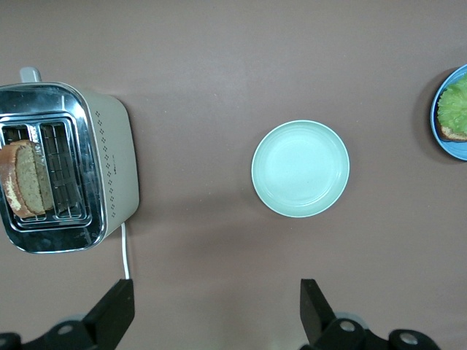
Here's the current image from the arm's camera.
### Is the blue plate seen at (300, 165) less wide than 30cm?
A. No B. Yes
B. Yes

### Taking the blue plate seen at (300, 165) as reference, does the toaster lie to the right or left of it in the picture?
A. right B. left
B. left

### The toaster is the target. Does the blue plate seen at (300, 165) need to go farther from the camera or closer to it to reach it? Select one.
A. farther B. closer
B. closer

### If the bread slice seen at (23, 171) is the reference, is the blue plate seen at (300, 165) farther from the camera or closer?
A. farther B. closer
A. farther

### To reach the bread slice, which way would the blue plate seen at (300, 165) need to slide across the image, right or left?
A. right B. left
B. left

